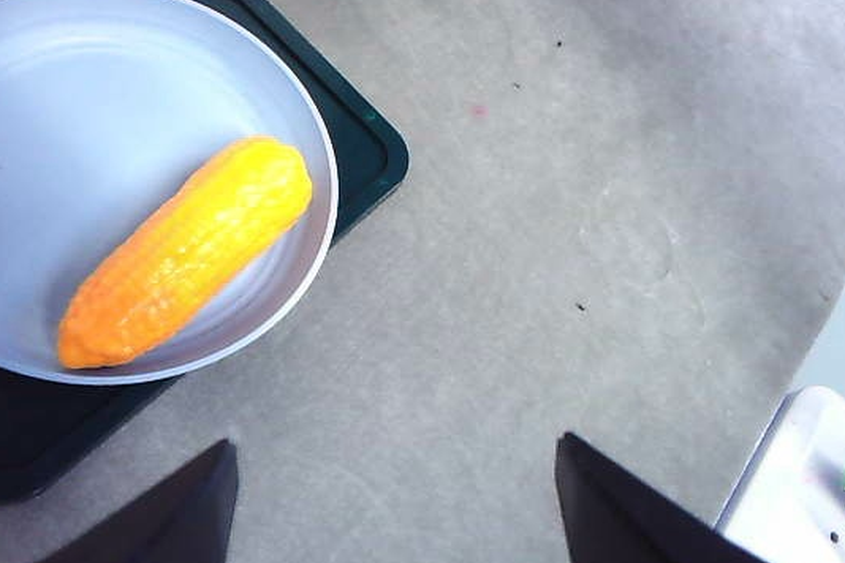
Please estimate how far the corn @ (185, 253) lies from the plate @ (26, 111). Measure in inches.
It's about 4.6 in.
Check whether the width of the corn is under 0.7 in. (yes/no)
No.
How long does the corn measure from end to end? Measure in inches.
5.3 in or so.
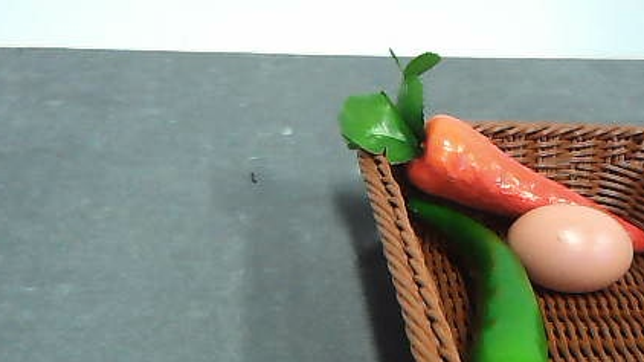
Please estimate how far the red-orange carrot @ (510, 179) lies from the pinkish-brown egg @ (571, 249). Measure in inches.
It's about 2.1 in.
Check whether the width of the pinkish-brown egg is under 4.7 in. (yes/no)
Yes.
